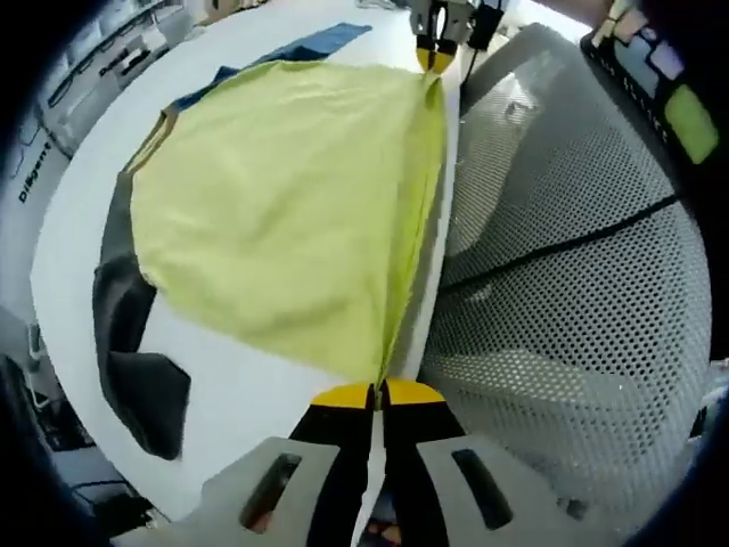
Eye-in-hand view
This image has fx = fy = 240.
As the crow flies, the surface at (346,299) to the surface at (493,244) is 114 millimetres.
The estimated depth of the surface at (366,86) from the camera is 228 millimetres.
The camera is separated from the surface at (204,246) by 164 millimetres.
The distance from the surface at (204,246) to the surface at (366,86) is 251 millimetres.
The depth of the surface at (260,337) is 152 millimetres.
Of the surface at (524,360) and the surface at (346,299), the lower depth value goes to the surface at (524,360).
